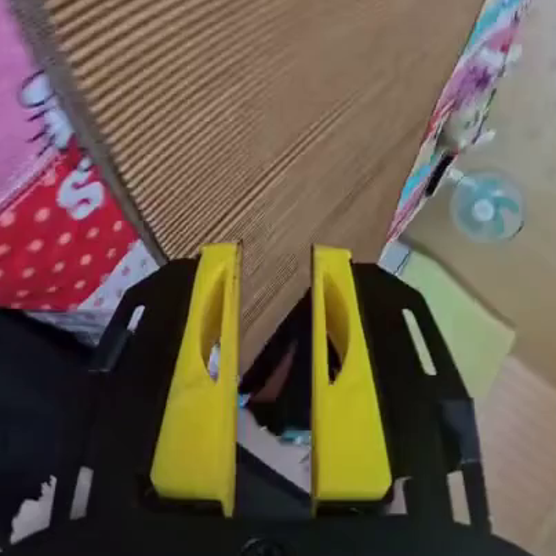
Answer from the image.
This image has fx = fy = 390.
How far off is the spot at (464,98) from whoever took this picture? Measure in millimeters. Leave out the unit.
1068

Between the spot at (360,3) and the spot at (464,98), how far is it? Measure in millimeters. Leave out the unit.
931

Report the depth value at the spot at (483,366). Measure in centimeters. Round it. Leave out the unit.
247

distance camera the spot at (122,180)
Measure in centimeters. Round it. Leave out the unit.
25

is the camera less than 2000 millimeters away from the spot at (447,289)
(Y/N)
N

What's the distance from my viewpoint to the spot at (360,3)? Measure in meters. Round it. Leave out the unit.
0.34

